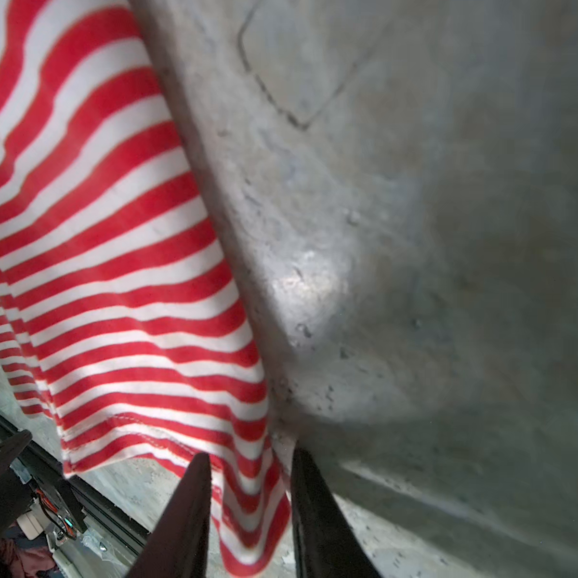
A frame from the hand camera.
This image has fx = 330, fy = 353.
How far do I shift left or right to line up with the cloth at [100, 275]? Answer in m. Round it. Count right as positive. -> -0.04
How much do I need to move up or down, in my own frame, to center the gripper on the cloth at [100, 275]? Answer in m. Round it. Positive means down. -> -0.05
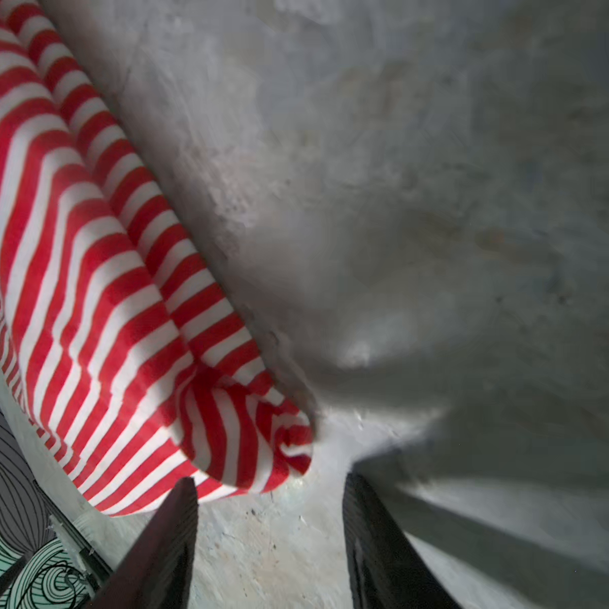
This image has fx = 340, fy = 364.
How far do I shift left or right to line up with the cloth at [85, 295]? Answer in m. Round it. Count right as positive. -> -0.05
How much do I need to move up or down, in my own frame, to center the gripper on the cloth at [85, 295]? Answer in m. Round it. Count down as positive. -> -0.05
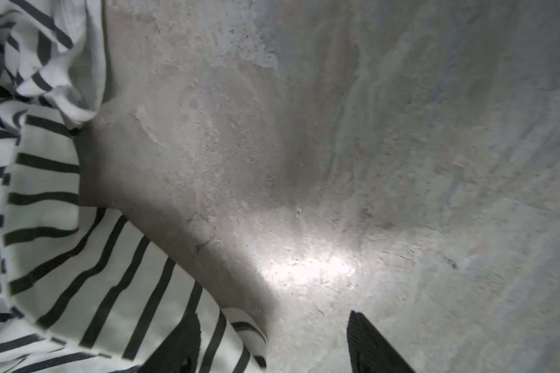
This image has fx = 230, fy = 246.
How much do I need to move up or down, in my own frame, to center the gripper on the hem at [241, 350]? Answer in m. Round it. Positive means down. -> +0.05
